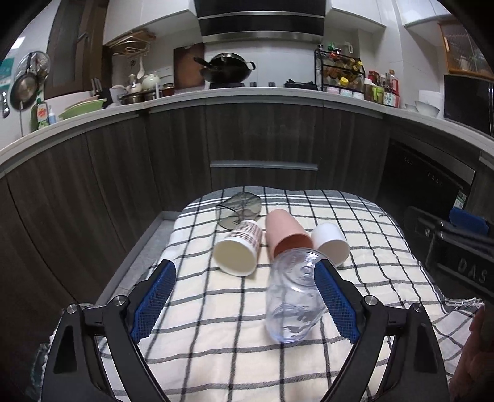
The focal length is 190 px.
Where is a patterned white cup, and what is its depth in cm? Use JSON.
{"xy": [239, 252], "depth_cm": 28.8}
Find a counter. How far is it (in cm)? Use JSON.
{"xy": [247, 93], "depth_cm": 78.9}
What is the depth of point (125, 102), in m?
1.16
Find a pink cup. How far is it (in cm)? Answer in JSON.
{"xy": [286, 233], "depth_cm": 29.7}
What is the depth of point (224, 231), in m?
0.41
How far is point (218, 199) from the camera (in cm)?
54.5
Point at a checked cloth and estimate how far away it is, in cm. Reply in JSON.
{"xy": [216, 309], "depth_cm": 25.2}
